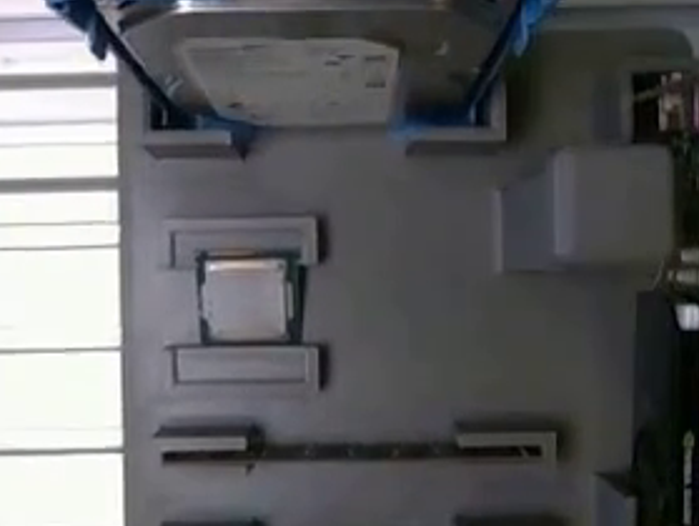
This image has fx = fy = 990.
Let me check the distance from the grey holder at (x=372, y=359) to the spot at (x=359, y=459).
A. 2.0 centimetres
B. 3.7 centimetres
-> B. 3.7 centimetres
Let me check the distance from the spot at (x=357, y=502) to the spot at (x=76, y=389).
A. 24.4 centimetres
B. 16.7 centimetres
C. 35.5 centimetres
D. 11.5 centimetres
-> D. 11.5 centimetres
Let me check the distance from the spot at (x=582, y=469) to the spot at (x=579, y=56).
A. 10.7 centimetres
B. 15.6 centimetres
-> B. 15.6 centimetres
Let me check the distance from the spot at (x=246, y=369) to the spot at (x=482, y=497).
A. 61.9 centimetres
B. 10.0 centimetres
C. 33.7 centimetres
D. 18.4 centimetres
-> B. 10.0 centimetres
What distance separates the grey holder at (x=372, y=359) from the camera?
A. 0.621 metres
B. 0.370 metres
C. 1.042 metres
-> B. 0.370 metres
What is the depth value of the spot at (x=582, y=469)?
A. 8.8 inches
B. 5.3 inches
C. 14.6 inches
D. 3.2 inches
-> C. 14.6 inches
